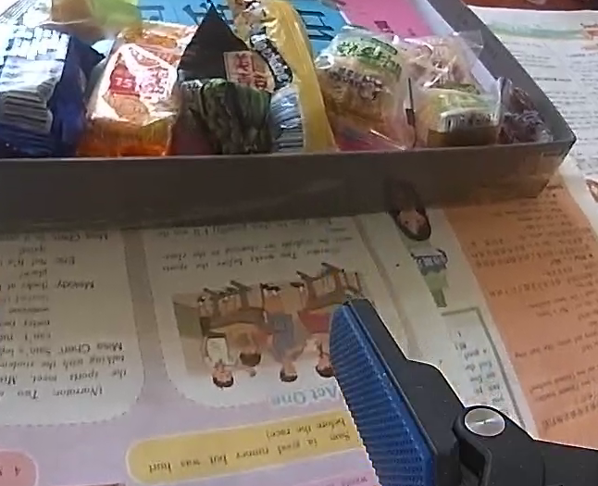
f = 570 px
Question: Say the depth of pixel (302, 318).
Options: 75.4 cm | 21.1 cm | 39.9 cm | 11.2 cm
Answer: 21.1 cm

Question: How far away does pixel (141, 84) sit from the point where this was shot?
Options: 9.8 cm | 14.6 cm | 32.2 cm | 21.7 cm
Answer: 21.7 cm

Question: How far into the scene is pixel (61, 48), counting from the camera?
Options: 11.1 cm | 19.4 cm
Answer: 19.4 cm

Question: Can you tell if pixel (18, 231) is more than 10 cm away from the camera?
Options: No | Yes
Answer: Yes

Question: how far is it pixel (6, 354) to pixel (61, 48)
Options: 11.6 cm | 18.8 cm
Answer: 11.6 cm

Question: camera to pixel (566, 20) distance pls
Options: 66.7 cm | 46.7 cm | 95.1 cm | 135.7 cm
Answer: 46.7 cm

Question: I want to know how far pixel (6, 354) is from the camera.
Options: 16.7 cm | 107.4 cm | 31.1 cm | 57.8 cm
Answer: 16.7 cm

